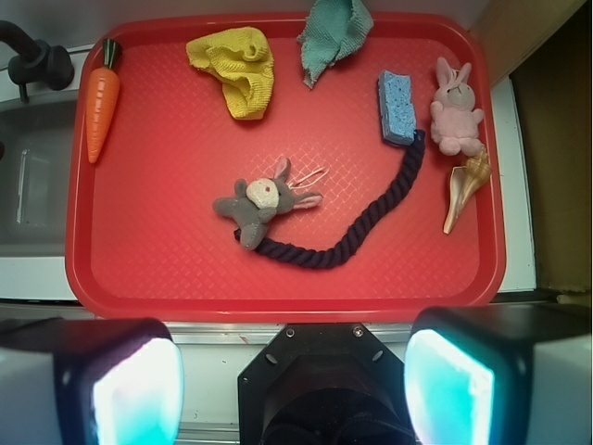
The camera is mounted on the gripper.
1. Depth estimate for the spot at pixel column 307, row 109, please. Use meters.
0.300 m
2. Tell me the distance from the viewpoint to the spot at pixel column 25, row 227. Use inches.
12.1 in
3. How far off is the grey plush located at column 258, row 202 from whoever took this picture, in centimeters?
25.2 cm
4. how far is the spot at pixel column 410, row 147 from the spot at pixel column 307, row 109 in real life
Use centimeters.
10.7 cm
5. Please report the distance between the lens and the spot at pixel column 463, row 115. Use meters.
0.276 m
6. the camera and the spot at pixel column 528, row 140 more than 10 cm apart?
Yep
